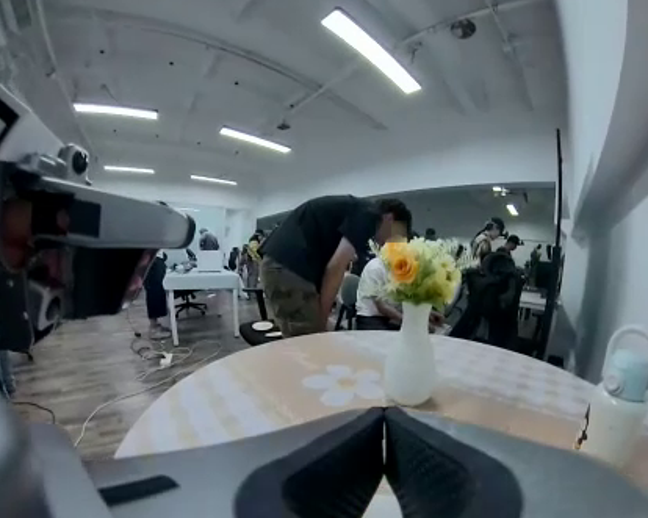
(1) Check the photo: how much farther is the spot at pixel (522,169) than the spot at pixel (249,332) in centimeters? No need to be exact.
Solution: Something like 56 centimetres.
(2) please estimate depth for the spot at pixel (332,122)
I need it in centimeters. No need to be exact.
Solution: 435 centimetres.
(3) What's nearer the camera in this picture, the spot at pixel (556,105) or the spot at pixel (498,268)?
Solution: The spot at pixel (498,268) is in front.
(4) Need depth of the spot at pixel (495,341) from the camera. I need it in centimeters. No need to be exact.
Solution: About 133 centimetres.
(5) Depth reading at the spot at pixel (338,169) in centimeters? No need to be exact.
Solution: I'd estimate 491 centimetres.
